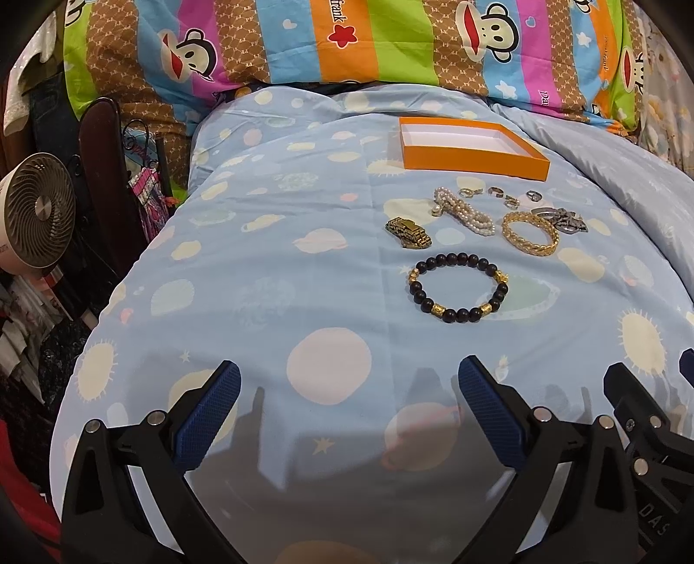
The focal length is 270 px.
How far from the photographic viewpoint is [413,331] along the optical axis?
0.488 ft

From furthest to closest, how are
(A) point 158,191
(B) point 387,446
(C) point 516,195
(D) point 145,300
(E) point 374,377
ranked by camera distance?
1. (A) point 158,191
2. (C) point 516,195
3. (D) point 145,300
4. (E) point 374,377
5. (B) point 387,446

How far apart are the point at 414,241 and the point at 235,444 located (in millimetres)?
182

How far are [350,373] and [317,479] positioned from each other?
0.192 feet

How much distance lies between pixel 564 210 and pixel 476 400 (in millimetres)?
228

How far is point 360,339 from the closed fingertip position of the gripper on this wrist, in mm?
21

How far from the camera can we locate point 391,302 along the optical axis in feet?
0.545

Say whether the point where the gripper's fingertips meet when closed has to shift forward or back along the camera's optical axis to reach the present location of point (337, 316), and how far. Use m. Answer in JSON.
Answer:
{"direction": "forward", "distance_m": 0.033}

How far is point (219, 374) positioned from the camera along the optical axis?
9.5 centimetres

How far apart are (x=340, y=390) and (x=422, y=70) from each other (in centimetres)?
69.2

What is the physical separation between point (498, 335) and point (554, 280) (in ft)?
0.251

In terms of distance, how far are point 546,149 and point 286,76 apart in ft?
1.963

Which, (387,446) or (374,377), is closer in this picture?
(387,446)

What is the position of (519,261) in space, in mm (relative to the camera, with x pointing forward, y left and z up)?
(174, -133, 15)

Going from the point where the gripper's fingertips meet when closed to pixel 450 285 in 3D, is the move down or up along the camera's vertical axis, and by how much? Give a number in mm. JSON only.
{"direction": "up", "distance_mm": 32}

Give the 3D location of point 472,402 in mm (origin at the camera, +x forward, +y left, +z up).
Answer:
(94, -52, -50)

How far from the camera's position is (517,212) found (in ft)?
0.691

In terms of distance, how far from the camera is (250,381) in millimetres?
137

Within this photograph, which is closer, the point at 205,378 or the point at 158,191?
the point at 205,378

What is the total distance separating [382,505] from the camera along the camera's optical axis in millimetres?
85

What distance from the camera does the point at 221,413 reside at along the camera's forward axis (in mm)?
89

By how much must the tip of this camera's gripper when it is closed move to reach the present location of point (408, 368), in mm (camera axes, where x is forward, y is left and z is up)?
(2, -33, -11)

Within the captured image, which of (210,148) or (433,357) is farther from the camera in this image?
(210,148)

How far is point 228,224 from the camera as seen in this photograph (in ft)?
0.869

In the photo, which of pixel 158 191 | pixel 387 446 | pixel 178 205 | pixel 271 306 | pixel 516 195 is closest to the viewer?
pixel 387 446

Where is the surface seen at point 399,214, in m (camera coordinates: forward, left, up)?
(0.236, -0.048, 0.061)

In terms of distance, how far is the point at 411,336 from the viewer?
14.7cm
